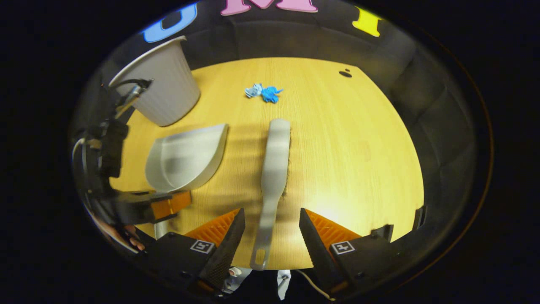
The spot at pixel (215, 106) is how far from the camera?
Its depth is about 29.8 cm.
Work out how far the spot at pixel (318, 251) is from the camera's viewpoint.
About 7.0 cm.
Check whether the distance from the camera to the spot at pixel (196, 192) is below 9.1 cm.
no
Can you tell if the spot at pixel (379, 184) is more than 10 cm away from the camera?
yes
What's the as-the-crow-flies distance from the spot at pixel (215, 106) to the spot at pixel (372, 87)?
Just about 55.0 cm.
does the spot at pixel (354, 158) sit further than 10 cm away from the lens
yes
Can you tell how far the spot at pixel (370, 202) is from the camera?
19.0 cm.
